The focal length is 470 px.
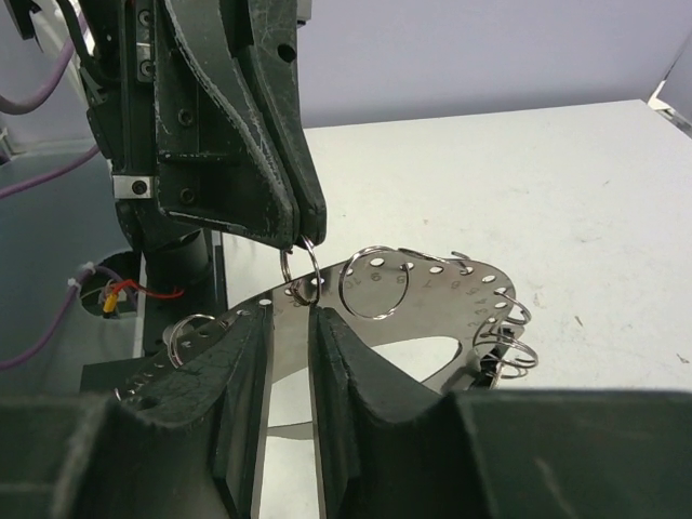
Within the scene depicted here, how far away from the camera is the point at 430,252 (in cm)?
54.2

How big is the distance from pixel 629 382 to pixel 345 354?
1.443 feet

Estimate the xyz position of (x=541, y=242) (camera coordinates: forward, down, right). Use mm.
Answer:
(567, -19, 224)

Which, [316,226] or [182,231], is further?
[182,231]

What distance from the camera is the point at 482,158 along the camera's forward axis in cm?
67.7

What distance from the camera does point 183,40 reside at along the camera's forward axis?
0.493ft

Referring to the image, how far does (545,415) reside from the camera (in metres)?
0.035

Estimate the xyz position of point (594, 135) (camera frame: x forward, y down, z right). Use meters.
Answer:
(0.737, -0.186, 0.369)

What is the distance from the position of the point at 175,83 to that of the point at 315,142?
1.705 ft

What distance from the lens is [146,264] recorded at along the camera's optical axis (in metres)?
0.453

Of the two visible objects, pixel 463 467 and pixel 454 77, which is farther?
pixel 454 77

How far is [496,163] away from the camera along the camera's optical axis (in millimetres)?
671

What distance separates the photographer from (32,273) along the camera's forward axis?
0.476 metres

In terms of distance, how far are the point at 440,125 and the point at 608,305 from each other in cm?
35.5

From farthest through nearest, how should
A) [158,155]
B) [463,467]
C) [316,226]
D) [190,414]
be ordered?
[158,155] > [316,226] > [190,414] > [463,467]

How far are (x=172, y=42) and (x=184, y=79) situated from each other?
0.043ft

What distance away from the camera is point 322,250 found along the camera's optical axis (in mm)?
533

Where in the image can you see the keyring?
(408,284)
